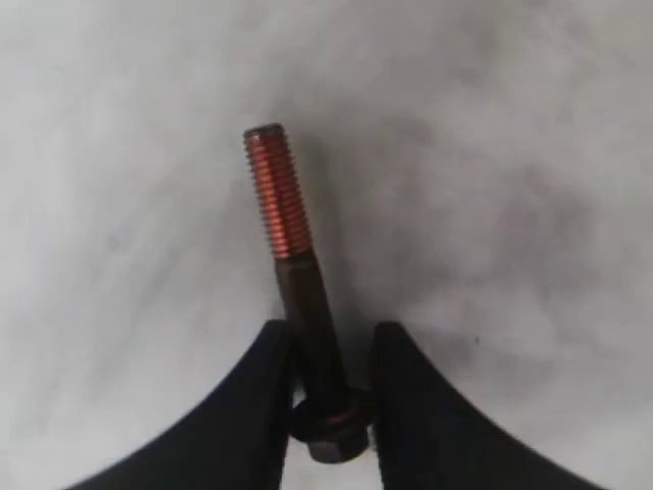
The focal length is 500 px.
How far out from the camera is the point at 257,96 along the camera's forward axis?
11.3cm

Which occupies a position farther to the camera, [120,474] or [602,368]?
[602,368]

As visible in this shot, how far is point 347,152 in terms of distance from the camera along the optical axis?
11.4 centimetres

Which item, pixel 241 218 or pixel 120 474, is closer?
pixel 120 474

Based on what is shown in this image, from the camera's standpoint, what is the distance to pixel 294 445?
0.420 feet

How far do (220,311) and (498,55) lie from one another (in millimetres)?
86

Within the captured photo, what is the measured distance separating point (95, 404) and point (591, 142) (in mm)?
135

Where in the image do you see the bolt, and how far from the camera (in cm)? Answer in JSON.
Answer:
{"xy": [291, 266], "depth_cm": 10.2}

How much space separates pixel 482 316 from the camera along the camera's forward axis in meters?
0.12

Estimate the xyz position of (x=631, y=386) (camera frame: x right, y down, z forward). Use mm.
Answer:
(73, 39, 122)

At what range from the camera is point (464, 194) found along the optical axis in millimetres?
115

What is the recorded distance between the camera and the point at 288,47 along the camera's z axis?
11.0 centimetres

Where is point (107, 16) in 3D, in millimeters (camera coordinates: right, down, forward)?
(-48, -45, 111)

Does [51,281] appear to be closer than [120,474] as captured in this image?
No

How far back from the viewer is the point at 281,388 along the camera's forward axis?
0.09 m

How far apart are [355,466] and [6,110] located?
0.391 feet

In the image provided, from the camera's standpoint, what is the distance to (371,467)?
128mm
